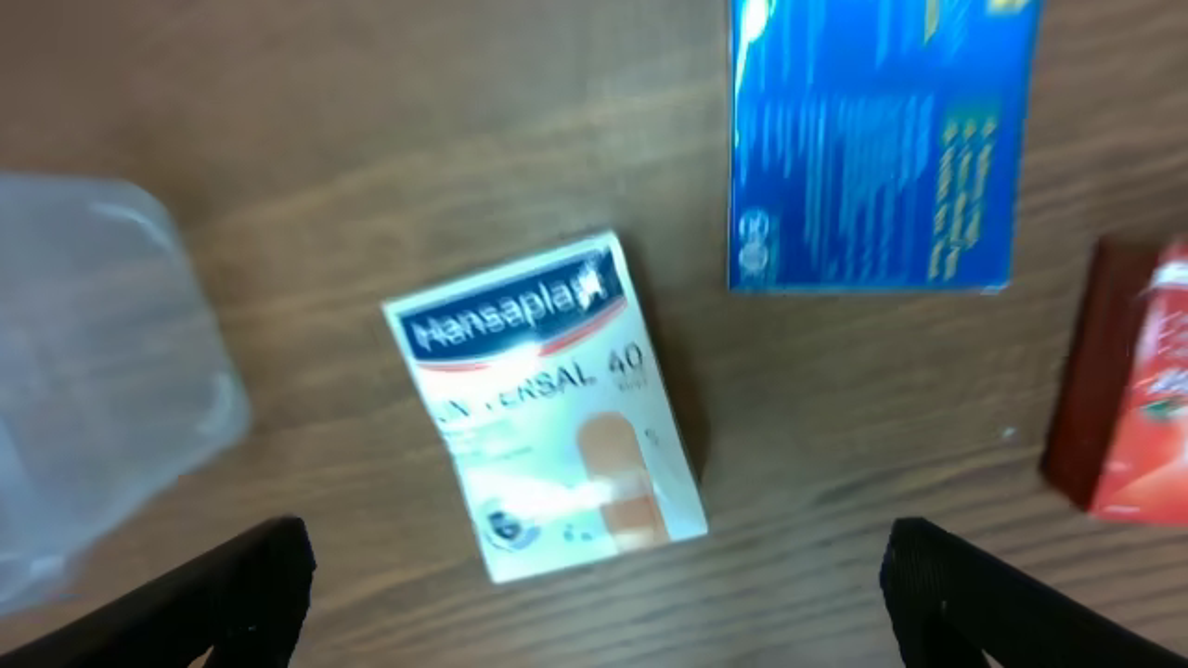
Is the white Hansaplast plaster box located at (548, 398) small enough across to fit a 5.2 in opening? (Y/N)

Y.

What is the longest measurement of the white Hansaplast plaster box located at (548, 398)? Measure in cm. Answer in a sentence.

The estimated length of the white Hansaplast plaster box located at (548, 398) is 10.6 cm.

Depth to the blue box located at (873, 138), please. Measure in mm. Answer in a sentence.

The estimated depth of the blue box located at (873, 138) from the camera is 173 mm.

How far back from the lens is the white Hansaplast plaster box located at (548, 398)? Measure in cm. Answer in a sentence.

The estimated depth of the white Hansaplast plaster box located at (548, 398) from the camera is 19.4 cm.

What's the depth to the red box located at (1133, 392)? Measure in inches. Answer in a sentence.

Along the camera's viewing axis, the red box located at (1133, 392) is 7.0 in out.

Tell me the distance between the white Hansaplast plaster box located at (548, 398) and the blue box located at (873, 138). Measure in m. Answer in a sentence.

A straight line from the white Hansaplast plaster box located at (548, 398) to the blue box located at (873, 138) would be 0.124 m long.

